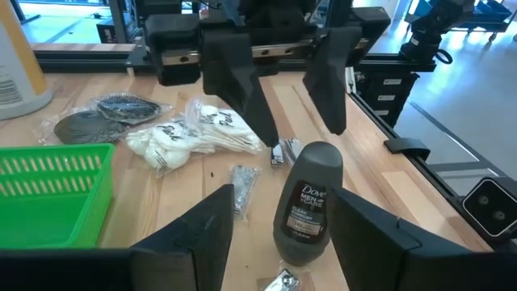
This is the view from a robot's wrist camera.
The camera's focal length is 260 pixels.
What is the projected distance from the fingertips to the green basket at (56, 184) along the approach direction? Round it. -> 0.13 m
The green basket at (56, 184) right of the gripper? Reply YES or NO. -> NO
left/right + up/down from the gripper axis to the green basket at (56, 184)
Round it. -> 0.21 m to the left and 0.07 m down
